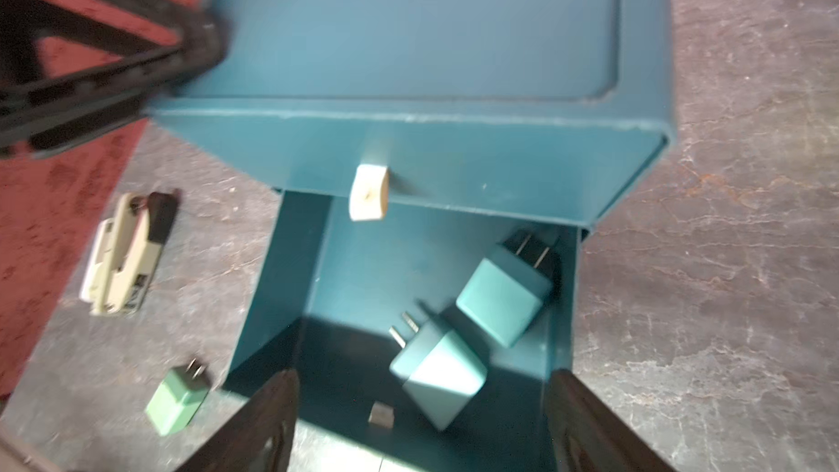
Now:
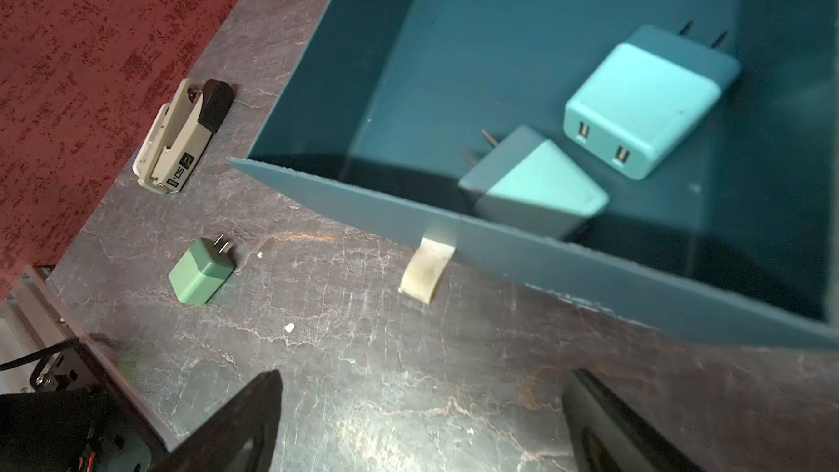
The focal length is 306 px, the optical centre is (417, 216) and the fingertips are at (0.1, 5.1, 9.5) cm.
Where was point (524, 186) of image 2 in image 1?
[434, 375]
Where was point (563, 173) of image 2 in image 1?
[458, 363]
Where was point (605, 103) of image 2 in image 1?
[479, 309]
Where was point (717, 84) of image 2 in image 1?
[540, 299]
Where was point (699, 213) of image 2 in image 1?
[545, 365]
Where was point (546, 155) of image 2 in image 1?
[450, 350]
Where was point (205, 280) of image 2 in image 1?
[184, 409]
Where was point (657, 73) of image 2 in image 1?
[506, 287]
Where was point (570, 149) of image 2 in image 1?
[465, 327]
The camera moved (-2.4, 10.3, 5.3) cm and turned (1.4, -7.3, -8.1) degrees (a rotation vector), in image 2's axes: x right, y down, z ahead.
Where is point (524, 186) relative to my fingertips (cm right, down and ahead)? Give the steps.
Same point in image 1: (434, 375)
Lens distortion: small, but non-square pixels can throw off triangulation
Depth: about 12.4 cm
Right of the camera = (x - centre x) * depth / focal length = (524 - 417) * 12.4 / 306 = 4.3 cm
Down from the camera = (y - centre y) * depth / focal length = (186 - 216) * 12.4 / 306 = -1.2 cm
Offset = (right, down, depth) - fingertips = (4.3, -1.2, 12.4) - (0.1, 5.1, 9.5) = (4.2, -6.3, 2.9) cm
Would the fingertips close on that exact spot? no
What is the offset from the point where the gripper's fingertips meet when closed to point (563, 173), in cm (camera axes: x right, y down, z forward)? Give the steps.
Same point in image 1: (458, 363)
Lens distortion: small, but non-square pixels can throw off triangulation
Depth: about 12.1 cm
Right of the camera = (x - centre x) * depth / focal length = (563 - 417) * 12.1 / 306 = 5.8 cm
Down from the camera = (y - centre y) * depth / focal length = (173 - 216) * 12.1 / 306 = -1.7 cm
Offset = (right, down, depth) - fingertips = (5.8, -1.7, 12.1) - (0.1, 5.1, 9.5) = (5.7, -6.8, 2.6) cm
Would the fingertips close on that exact spot? no
